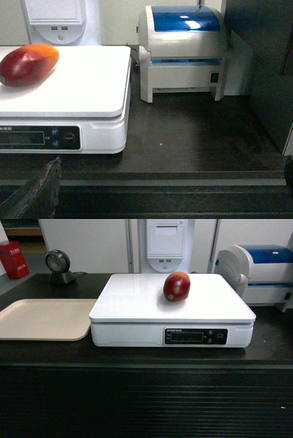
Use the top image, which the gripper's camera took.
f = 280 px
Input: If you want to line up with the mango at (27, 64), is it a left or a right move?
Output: Left.
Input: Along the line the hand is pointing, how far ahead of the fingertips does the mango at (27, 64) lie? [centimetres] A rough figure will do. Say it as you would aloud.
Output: Thirty centimetres.
